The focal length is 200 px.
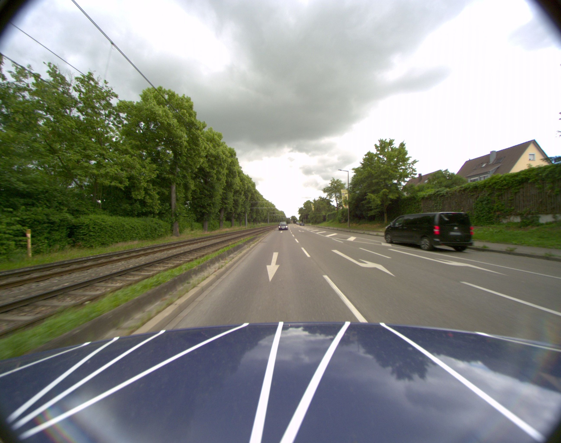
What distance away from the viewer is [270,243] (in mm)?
15498

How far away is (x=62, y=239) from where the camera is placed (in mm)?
11882

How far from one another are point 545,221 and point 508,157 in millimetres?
34720

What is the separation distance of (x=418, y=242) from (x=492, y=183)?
9425 mm

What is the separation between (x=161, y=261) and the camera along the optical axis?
29.9ft

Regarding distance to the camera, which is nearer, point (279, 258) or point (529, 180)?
point (279, 258)

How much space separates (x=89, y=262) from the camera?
9233mm

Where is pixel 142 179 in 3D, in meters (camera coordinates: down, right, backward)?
(-3.66, -11.52, -16.28)

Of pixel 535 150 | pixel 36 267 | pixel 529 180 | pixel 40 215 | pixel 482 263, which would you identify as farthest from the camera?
pixel 535 150

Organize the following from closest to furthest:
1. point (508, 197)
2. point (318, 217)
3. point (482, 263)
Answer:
point (482, 263) < point (508, 197) < point (318, 217)

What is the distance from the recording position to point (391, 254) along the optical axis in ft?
31.1

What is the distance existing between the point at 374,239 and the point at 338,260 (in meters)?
10.7

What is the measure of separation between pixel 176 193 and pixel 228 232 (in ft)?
40.2

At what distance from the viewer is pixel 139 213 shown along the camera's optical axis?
17821mm

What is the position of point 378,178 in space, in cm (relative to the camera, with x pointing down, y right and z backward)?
(-591, 1253, -2560)

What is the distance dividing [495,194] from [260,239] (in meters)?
17.7

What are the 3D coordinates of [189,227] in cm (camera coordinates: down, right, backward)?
(46, -1143, -2441)

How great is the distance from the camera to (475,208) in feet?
50.2

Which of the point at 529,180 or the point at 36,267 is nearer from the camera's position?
the point at 36,267

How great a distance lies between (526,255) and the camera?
8.45 metres

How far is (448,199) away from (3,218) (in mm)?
29678

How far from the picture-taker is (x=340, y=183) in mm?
51106

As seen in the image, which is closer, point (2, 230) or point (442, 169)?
point (2, 230)
